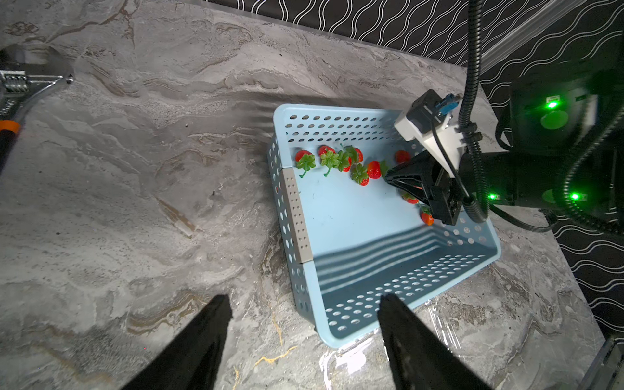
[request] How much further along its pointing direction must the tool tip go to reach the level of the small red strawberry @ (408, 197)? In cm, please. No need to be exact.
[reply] 25 cm
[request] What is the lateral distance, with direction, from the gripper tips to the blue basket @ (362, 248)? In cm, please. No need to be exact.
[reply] right by 8 cm
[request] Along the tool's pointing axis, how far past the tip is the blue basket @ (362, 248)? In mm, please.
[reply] 175 mm
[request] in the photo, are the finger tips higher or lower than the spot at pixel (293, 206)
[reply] lower
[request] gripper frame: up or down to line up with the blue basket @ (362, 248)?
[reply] down
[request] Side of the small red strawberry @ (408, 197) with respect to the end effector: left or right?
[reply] right
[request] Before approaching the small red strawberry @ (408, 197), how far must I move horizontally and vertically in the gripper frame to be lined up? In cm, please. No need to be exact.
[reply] right by 17 cm / down by 9 cm
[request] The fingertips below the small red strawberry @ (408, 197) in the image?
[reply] yes
